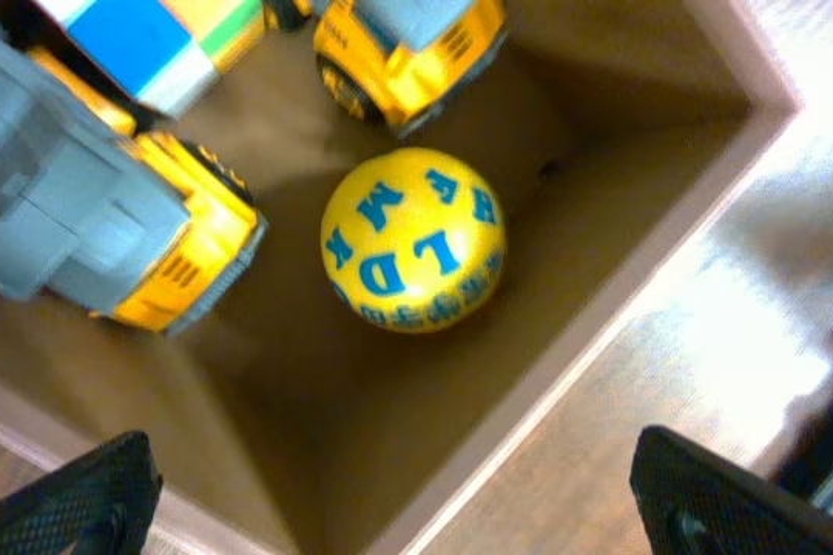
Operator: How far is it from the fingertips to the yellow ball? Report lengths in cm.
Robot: 8.1
